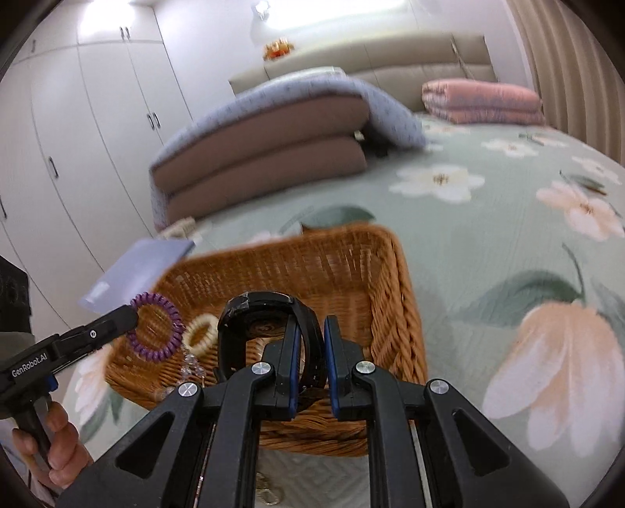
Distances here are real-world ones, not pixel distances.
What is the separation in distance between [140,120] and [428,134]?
167.4cm

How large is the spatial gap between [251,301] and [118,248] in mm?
1320

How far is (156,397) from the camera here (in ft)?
0.42

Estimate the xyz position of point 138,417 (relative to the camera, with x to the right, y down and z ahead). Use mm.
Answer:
(-198, 180, 176)

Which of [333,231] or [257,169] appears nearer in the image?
[333,231]

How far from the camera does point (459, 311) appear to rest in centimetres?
18.3

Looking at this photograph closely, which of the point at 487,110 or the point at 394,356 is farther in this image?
the point at 487,110

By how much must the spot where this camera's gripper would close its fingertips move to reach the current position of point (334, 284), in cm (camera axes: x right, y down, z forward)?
(2.2, -1.2, 11.3)

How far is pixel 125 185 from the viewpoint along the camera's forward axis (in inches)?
40.64

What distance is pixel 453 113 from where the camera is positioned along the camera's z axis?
0.80 meters

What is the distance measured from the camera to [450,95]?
737mm

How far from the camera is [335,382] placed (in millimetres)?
71

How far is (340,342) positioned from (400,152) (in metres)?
0.67

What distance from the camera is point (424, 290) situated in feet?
0.71

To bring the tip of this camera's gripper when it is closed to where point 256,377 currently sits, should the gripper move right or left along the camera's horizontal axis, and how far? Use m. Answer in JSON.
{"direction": "left", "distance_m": 0.019}

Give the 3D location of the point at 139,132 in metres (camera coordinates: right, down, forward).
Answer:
(-1.119, -0.833, 1.095)

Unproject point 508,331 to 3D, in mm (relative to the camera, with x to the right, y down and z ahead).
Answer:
(166, 59, 145)

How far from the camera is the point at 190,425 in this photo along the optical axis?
48 millimetres

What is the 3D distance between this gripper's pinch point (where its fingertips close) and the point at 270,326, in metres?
0.03

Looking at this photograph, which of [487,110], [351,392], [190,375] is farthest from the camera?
[487,110]

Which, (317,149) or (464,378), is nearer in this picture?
(464,378)

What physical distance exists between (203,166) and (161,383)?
1.777ft

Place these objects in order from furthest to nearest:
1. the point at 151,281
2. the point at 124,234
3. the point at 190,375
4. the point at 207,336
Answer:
the point at 124,234 > the point at 151,281 > the point at 207,336 > the point at 190,375

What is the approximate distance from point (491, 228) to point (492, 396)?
0.722 feet

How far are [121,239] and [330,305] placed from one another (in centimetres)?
131.6

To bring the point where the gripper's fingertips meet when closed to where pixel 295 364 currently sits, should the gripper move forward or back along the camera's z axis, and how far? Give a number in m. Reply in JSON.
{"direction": "back", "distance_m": 0.050}

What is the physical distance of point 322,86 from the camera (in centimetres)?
45.2
